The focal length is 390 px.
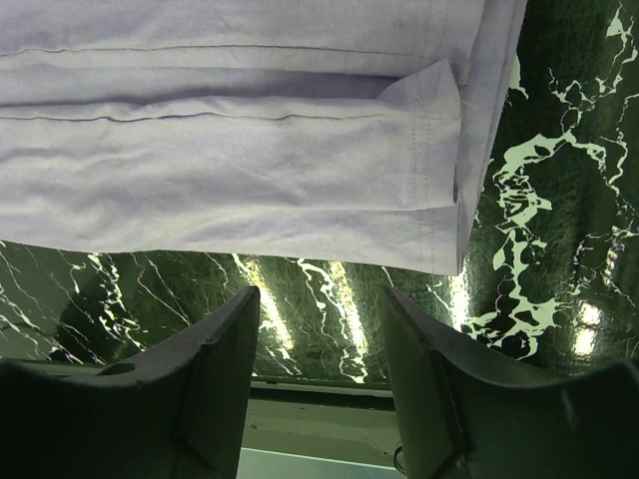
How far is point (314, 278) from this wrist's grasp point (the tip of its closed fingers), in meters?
0.123

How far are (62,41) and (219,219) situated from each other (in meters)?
0.118

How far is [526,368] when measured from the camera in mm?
73

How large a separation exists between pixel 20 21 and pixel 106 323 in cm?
27.4

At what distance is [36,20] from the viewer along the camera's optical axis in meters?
0.186

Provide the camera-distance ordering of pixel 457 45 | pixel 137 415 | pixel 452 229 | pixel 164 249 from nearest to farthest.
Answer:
1. pixel 137 415
2. pixel 457 45
3. pixel 452 229
4. pixel 164 249

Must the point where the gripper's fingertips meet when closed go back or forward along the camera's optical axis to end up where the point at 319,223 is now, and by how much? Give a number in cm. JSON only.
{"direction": "forward", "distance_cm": 8.1}

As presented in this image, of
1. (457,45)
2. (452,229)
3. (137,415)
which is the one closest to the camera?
(137,415)

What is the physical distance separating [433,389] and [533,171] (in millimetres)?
149

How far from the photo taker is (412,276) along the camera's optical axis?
252 millimetres

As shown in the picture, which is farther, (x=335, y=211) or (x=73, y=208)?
(x=73, y=208)

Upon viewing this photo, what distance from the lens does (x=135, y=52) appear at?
0.185 meters

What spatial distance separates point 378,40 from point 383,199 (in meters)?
0.075

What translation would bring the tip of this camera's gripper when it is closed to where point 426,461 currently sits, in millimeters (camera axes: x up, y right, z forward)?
(-29, 25, -63)

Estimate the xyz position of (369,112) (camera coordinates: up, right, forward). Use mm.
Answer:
(58, 20, 172)

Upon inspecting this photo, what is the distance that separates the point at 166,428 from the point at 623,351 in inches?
11.56

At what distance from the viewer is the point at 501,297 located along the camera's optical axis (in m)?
0.245

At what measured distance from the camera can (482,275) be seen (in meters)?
0.238

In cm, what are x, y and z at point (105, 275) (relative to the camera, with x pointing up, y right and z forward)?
(-2.7, -18.3, 32.5)

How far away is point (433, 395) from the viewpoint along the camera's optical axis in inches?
3.19

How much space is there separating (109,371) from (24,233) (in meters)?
0.285

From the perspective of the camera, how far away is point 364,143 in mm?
186

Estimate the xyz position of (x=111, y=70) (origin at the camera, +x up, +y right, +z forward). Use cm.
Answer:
(8.8, -10.8, 19.7)

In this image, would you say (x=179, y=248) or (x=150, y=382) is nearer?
(x=150, y=382)

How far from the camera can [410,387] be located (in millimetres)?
101

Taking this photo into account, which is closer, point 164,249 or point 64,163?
point 64,163

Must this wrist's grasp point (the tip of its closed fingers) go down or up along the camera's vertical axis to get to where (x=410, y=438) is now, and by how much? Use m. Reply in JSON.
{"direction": "down", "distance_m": 0.032}
